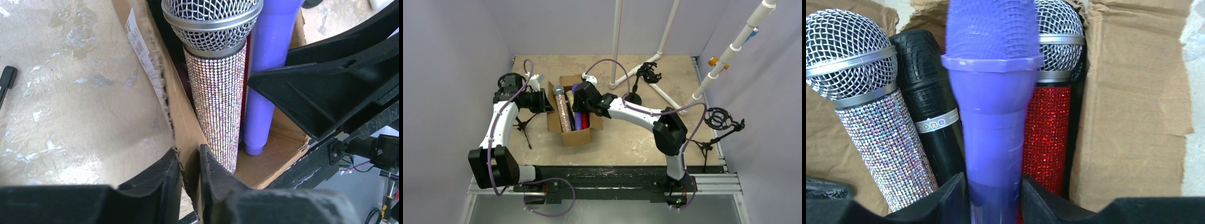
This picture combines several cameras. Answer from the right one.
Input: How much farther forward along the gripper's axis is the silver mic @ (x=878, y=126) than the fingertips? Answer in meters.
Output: Around 0.013 meters
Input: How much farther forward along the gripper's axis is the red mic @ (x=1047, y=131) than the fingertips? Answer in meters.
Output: Around 0.018 meters
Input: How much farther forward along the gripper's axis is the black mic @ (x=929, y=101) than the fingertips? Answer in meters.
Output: Around 0.040 meters
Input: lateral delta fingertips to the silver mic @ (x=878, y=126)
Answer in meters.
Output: Left by 0.068 meters
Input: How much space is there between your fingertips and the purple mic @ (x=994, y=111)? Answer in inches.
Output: Around 2.4 inches
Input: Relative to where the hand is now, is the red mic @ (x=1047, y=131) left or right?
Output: Right
